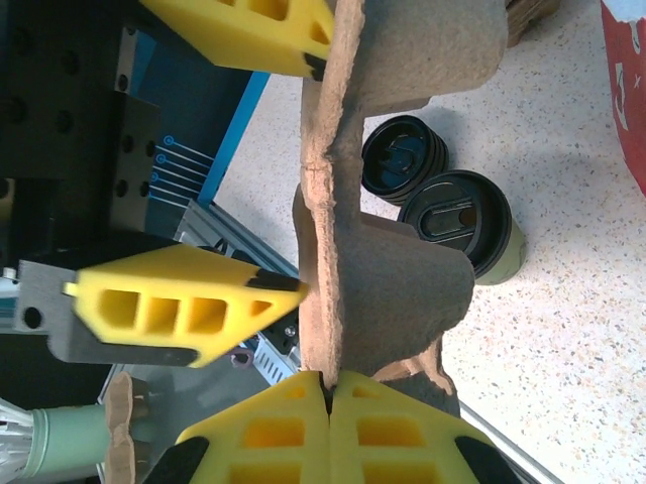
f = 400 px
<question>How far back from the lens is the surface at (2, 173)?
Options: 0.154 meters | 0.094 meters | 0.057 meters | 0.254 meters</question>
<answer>0.094 meters</answer>
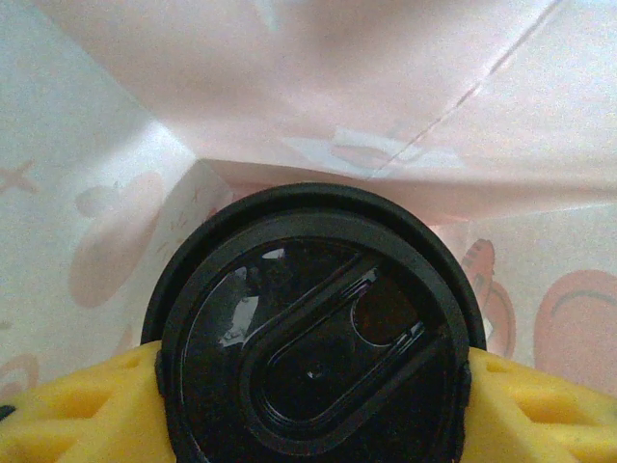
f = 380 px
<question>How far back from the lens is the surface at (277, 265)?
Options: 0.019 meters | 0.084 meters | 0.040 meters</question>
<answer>0.084 meters</answer>
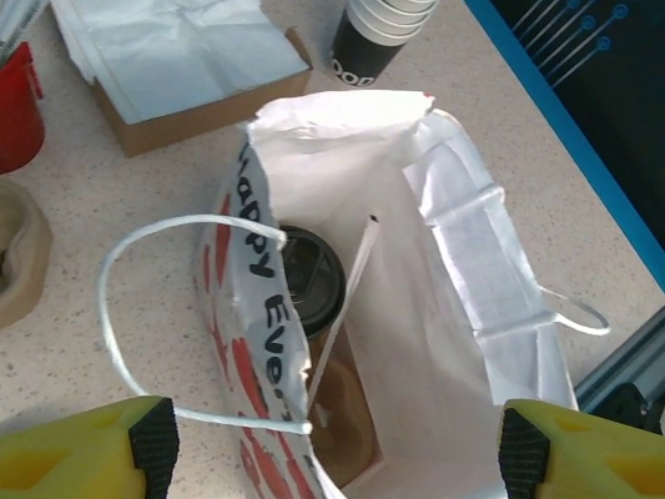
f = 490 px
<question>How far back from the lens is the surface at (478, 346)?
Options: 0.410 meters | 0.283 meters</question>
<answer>0.283 meters</answer>
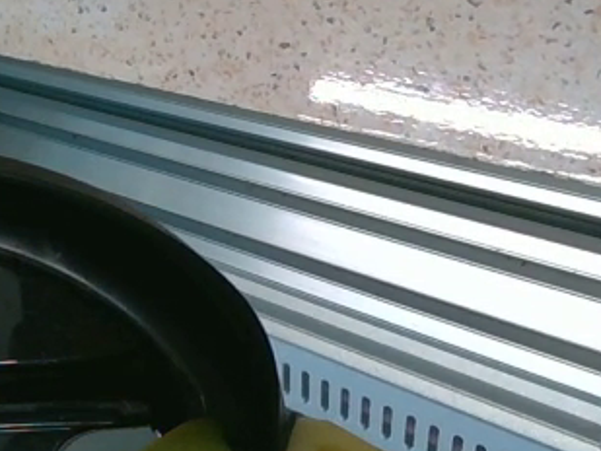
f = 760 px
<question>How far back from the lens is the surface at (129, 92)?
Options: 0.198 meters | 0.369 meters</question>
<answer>0.369 meters</answer>
